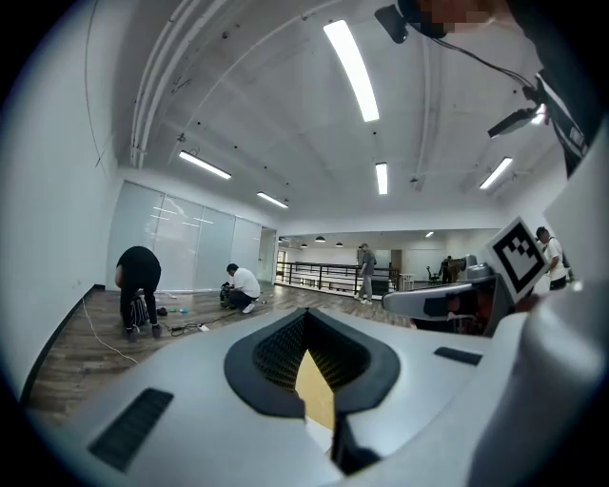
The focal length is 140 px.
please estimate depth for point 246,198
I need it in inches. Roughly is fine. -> 196 inches
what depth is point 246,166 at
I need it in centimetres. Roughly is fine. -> 390 centimetres
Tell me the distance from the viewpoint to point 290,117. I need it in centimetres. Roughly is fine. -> 243 centimetres
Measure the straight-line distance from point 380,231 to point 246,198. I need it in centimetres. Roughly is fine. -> 491 centimetres
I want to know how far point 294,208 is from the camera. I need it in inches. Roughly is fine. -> 248 inches
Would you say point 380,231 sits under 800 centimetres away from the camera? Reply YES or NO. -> YES
